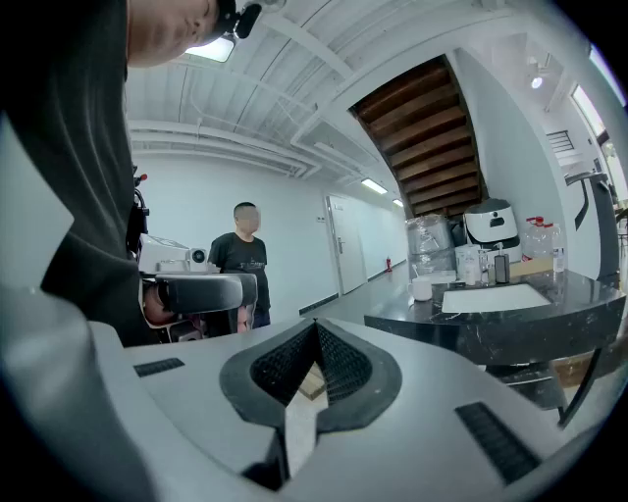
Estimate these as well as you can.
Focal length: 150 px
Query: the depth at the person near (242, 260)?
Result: 1.01 m
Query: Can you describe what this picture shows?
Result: A wide-angle view from a gripper shows a white indoor space with people in dark clothing on the left and a black table holding various items on the right.
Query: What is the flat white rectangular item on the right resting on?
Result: It is resting on the black table.
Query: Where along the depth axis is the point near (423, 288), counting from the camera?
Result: 0.55 m
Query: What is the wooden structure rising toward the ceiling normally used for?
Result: Walking between floors
